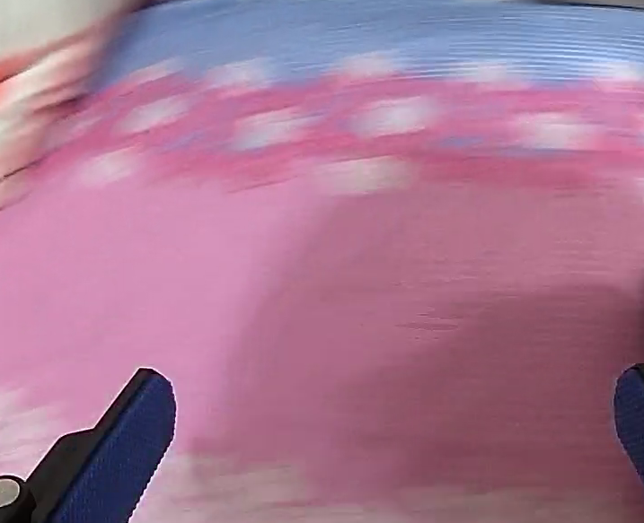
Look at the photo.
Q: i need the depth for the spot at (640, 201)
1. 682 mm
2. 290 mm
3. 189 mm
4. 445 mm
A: 2
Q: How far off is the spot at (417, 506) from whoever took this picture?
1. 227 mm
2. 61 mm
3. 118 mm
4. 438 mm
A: 1
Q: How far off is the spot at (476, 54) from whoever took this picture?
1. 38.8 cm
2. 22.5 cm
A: 1
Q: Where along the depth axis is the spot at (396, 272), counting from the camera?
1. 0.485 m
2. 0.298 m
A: 2
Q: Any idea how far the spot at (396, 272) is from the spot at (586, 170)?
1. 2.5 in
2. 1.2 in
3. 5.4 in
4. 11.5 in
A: 3
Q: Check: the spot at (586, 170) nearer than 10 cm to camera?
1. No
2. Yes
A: 1
